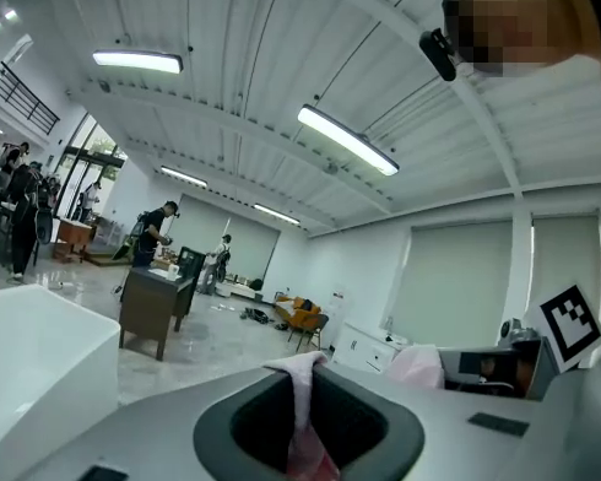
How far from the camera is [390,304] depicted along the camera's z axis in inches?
100.82

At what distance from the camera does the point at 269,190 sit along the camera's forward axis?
4.208m

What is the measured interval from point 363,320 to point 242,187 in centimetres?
366.5

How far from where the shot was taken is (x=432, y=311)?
1.979 meters

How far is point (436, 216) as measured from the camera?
244.7 centimetres

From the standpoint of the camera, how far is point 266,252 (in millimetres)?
4984

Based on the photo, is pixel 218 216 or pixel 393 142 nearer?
pixel 393 142

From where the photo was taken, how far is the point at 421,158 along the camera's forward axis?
1930 mm

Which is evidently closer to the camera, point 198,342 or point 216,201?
point 198,342

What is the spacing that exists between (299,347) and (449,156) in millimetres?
3479

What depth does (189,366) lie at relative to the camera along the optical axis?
1.342 metres

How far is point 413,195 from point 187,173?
460.5 centimetres

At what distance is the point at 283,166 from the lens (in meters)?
3.166

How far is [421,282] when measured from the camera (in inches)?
91.30

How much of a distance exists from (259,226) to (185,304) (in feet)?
10.410

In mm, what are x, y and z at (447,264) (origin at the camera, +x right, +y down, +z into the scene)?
(1974, 262, 2100)

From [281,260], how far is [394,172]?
3737 mm

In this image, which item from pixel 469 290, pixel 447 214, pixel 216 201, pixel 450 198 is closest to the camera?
pixel 469 290

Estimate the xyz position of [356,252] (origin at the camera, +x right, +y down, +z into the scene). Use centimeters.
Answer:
(118.2, 23.2, 383.1)

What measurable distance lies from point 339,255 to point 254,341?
2727mm

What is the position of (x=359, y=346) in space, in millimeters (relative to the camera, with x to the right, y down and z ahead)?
(775, 1349, 2071)

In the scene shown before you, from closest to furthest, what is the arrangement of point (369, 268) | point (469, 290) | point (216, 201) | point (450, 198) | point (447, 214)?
point (469, 290) < point (450, 198) < point (447, 214) < point (369, 268) < point (216, 201)

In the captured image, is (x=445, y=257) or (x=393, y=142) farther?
(x=445, y=257)
